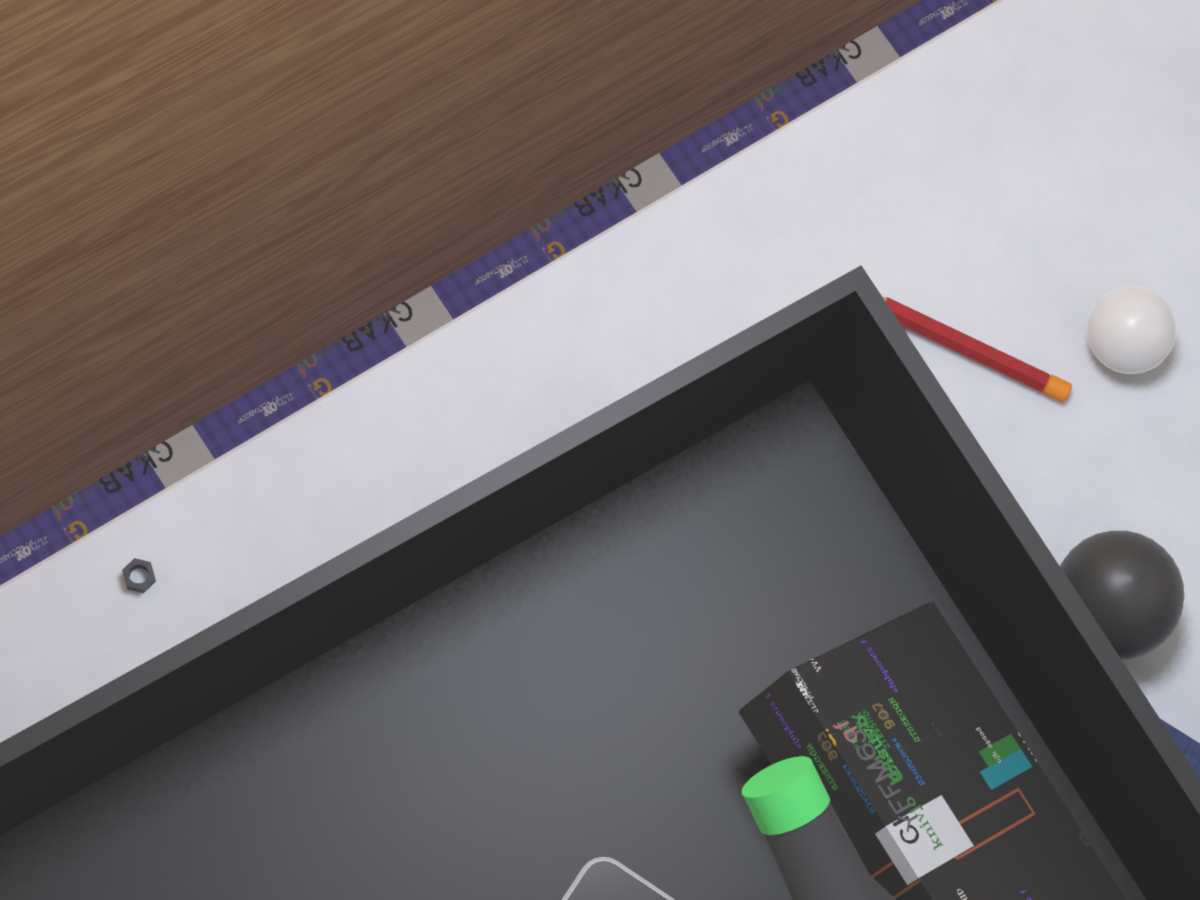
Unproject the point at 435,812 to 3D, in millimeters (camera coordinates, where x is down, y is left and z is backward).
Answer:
(155, 70, -1286)

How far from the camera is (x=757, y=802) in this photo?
116.1cm

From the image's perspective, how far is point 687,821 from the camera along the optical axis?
1295 mm

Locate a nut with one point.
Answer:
[134,566]

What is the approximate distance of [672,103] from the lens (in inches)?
81.93

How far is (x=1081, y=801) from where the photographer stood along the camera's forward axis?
131.4 centimetres

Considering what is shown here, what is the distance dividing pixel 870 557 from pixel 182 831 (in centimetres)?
32.5

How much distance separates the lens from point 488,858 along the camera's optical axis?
1282 millimetres

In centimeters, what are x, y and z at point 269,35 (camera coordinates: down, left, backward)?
(-21.5, 17.2, -156.2)

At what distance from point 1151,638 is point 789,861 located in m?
0.225

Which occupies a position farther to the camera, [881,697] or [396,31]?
[396,31]

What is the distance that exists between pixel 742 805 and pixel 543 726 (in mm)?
93

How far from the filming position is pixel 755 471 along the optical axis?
1345 mm

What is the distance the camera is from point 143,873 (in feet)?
4.153

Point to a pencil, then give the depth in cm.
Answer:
(980, 351), 136.6 cm

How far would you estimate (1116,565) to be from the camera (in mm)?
1293

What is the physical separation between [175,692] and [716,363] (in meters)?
0.257

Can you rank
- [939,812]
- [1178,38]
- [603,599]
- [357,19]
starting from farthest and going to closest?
[357,19]
[1178,38]
[603,599]
[939,812]

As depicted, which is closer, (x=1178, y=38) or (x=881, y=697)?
(x=881, y=697)
